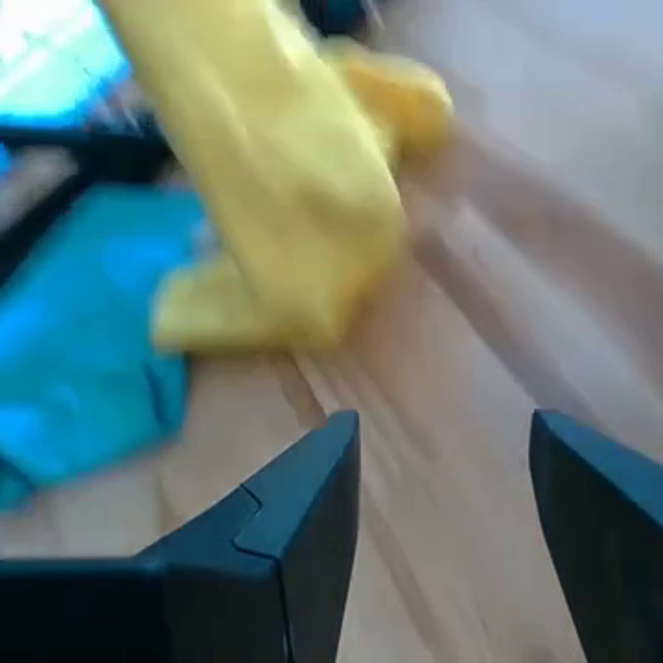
From the tips of the fingers, how far is it to the yellow towel at pixel (290, 116), in centimetres? No need to be exact. Number only. -> 21
What is the remaining forward travel for the fingers to reach the teal towel at pixel (52, 396), in centimetres? No need to be exact. Number only. -> 24
In order to align with the teal towel at pixel (52, 396), should the arm translate left or right? -> left
